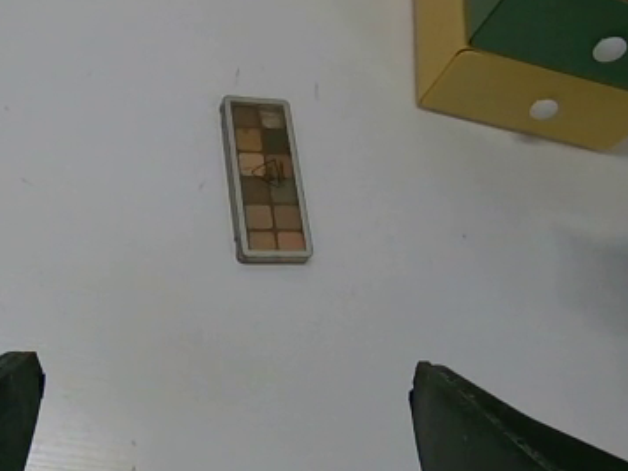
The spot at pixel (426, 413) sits 0.136 metres from the camera.
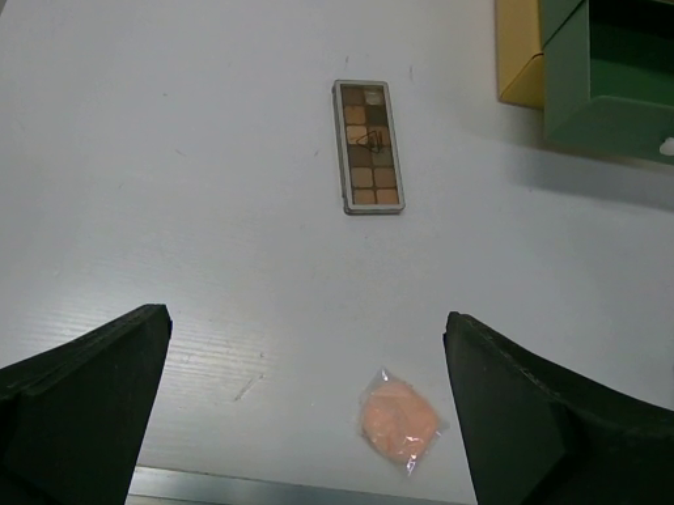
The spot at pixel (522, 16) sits 0.474 metres from the camera.
